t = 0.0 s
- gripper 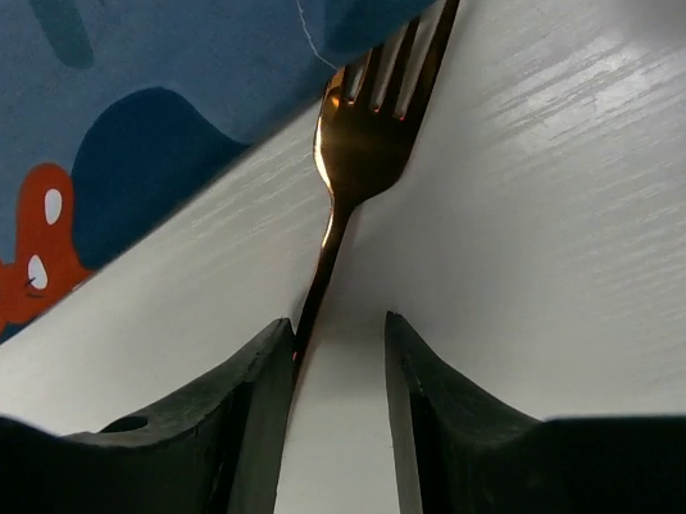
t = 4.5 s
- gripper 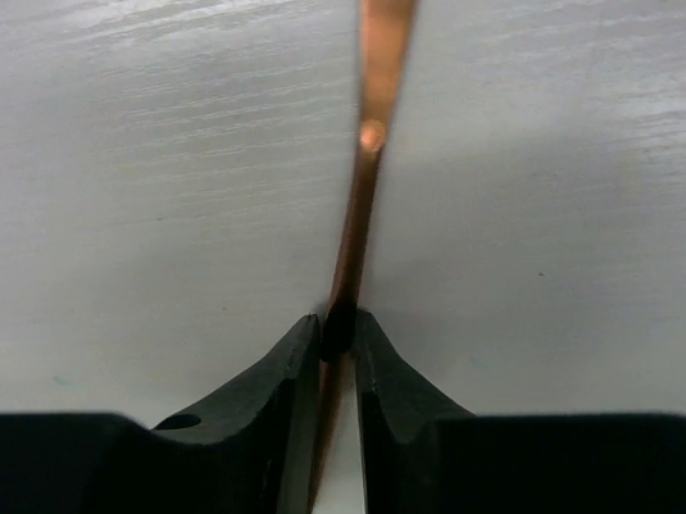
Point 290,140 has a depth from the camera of 5.0 inches.
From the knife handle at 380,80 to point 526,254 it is 2.3 inches.
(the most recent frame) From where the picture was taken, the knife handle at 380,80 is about 4.7 inches away.
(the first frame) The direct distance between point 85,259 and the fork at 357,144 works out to 3.5 inches.
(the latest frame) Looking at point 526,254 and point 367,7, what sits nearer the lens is point 367,7.
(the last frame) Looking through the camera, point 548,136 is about 4.7 inches away.
